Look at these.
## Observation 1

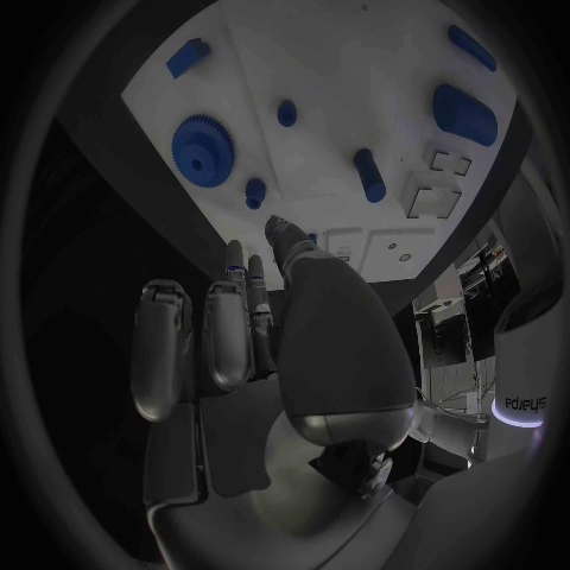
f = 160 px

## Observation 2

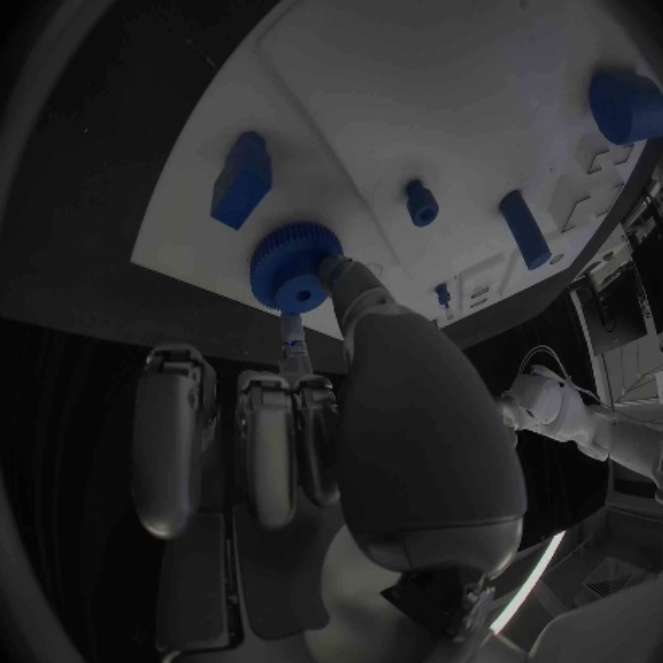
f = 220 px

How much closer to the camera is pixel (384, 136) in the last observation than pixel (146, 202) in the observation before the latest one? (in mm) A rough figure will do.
101 millimetres
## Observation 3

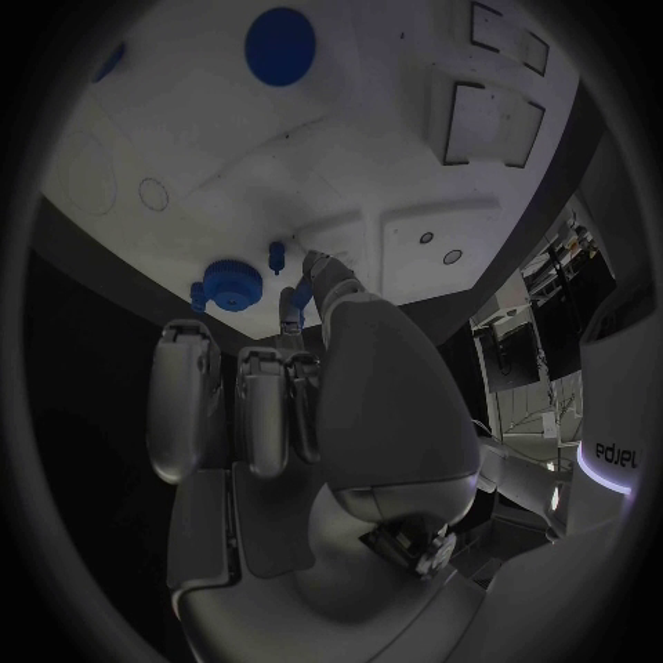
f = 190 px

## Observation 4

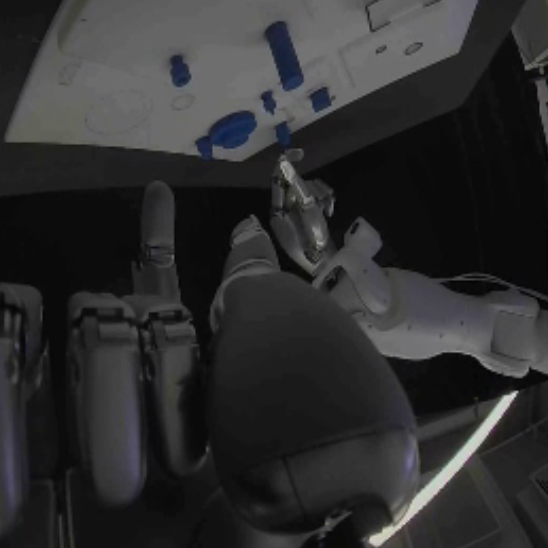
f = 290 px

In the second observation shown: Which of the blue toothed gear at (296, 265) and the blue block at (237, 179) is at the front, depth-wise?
the blue block
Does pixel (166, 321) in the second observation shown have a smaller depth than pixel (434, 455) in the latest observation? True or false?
true
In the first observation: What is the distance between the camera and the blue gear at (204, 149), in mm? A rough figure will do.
107 millimetres
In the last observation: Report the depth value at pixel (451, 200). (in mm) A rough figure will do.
1214 millimetres
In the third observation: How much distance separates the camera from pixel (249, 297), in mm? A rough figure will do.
175 millimetres
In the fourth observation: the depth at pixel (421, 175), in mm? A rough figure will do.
1171 millimetres
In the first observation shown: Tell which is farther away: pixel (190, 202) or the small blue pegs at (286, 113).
pixel (190, 202)
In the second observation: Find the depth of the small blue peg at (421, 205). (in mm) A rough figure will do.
84 millimetres
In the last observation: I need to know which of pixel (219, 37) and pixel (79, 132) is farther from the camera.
pixel (79, 132)
